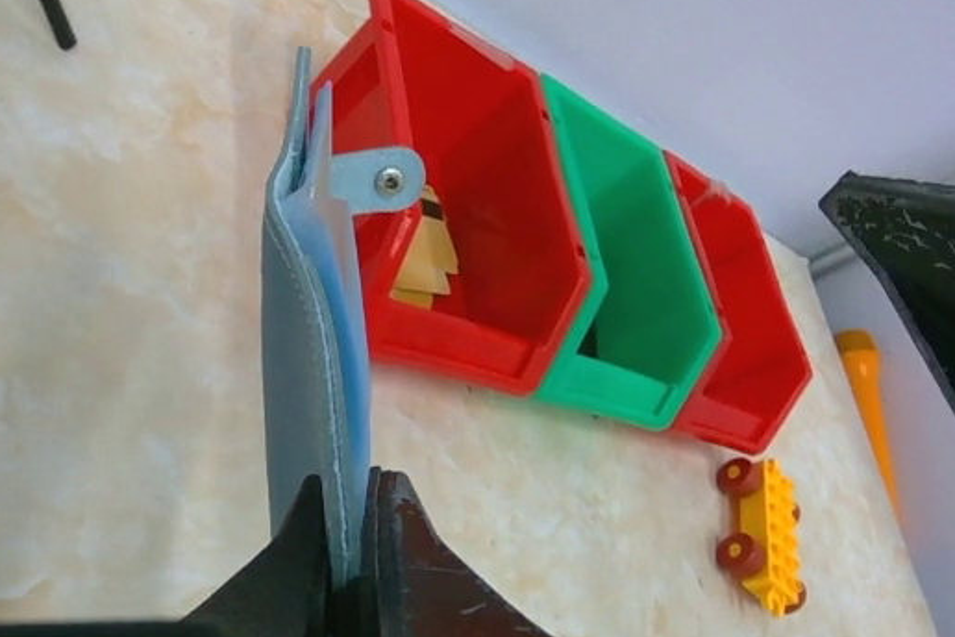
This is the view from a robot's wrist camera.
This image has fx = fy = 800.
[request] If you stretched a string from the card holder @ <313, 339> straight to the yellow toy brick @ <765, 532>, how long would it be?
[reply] 49.0 cm
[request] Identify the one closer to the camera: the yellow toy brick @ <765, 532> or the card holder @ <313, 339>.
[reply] The card holder
